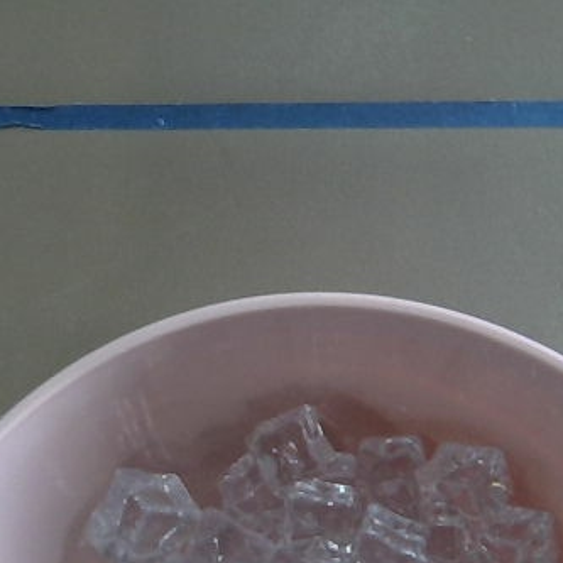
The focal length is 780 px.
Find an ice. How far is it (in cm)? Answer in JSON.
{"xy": [144, 518], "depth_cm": 22.6}
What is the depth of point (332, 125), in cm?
28.6
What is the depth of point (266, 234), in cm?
28.0
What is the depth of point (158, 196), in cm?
28.6
